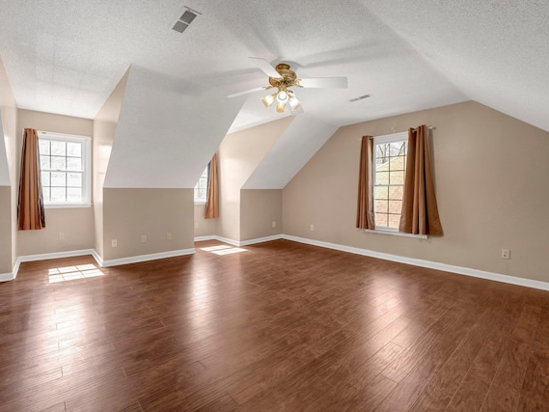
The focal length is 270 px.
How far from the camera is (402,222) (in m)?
4.61

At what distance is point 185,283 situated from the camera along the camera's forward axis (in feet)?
12.3

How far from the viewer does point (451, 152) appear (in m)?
4.16

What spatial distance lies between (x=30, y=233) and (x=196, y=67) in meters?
4.30

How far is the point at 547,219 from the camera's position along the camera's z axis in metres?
3.39

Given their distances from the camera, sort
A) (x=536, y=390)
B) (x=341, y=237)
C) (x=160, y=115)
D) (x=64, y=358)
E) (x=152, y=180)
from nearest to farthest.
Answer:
(x=536, y=390)
(x=64, y=358)
(x=160, y=115)
(x=152, y=180)
(x=341, y=237)

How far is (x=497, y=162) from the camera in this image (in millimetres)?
3751

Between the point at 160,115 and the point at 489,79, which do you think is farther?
the point at 160,115

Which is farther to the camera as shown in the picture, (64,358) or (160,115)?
(160,115)

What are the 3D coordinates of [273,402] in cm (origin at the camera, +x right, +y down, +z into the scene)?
(0, 117, 162)

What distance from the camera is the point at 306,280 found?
3.87 meters

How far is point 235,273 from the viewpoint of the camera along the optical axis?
417 centimetres

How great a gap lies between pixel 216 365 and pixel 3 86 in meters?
3.69

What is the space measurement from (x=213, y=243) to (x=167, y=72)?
4073 millimetres

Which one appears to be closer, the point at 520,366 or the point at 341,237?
the point at 520,366

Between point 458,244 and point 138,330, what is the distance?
4.36 metres

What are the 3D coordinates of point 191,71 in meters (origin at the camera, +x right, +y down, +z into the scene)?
(-0.93, -1.51, 3.09)

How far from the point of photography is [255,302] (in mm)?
3099

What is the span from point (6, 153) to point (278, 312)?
368cm

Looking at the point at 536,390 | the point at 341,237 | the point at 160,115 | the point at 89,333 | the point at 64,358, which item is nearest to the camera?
the point at 536,390

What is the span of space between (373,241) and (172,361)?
4131 mm

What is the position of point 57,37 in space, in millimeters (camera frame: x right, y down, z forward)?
(-1941, -1511, 2490)

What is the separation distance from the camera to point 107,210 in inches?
177
